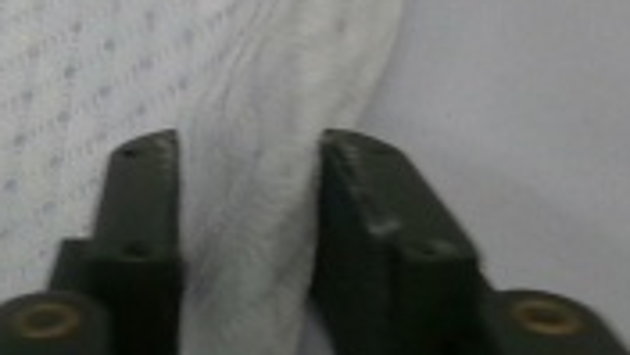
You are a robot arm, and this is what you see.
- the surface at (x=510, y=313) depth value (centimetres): 7.3
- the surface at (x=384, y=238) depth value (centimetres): 7.5
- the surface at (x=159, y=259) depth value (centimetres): 7.1
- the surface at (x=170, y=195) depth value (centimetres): 8.3
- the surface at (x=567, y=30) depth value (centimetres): 12.8
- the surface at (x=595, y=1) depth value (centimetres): 12.9
